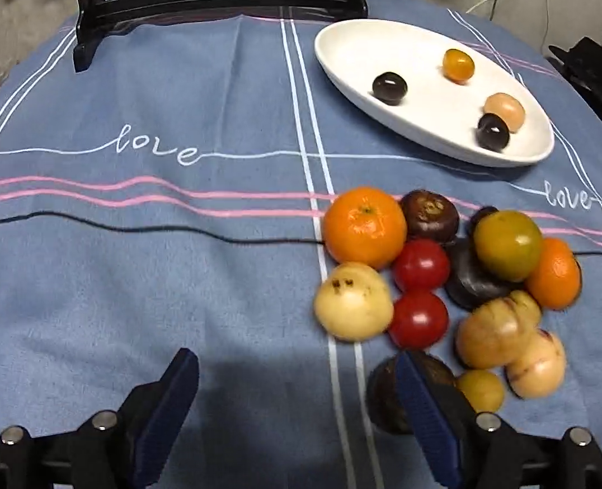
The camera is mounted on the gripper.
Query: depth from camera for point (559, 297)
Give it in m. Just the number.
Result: 0.157
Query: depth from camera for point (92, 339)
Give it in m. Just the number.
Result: 0.142
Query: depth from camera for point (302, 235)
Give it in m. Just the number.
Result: 0.202
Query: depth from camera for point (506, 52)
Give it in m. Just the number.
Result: 0.416
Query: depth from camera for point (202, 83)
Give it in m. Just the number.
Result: 0.273
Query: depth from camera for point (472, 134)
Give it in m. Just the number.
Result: 0.278
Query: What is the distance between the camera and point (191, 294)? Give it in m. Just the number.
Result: 0.171
